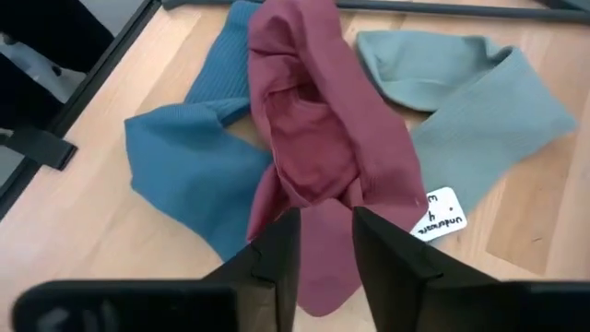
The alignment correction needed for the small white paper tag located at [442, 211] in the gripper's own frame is 0.112 m right and 0.066 m down.
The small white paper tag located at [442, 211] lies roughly 0.180 m from the fingertips.
